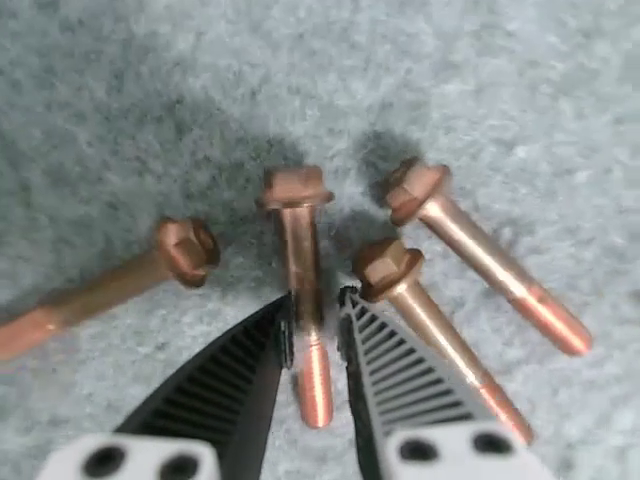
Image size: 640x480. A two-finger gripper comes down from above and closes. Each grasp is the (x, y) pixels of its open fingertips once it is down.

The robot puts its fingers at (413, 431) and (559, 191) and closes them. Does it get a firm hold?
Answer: Yes

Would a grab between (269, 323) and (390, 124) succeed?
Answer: No

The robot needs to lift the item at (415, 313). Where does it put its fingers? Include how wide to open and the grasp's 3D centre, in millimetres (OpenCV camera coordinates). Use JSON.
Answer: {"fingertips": [[403, 367], [540, 230]], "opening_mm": 55, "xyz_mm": [43, 17, 129]}

